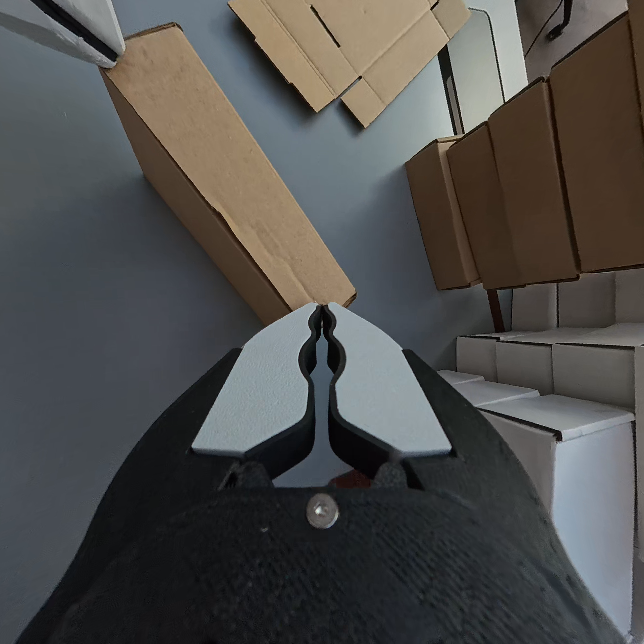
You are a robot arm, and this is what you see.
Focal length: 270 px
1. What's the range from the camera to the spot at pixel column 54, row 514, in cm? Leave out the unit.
18.4
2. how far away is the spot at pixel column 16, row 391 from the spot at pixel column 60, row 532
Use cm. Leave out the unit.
10.2
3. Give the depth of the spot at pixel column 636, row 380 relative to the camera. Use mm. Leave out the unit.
179
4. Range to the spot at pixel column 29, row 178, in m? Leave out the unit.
0.178
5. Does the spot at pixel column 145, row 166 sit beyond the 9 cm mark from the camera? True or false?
true
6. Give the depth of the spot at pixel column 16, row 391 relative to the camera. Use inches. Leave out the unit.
6.9
